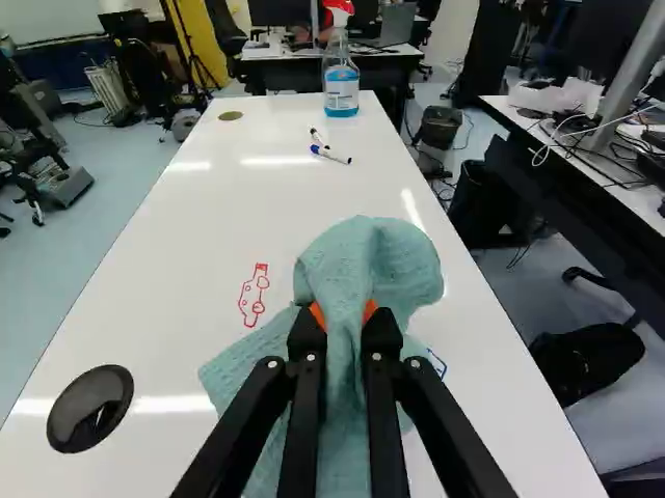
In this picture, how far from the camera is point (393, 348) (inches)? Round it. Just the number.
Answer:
5
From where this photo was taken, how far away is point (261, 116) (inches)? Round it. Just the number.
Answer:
31
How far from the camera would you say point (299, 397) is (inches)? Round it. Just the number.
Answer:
4
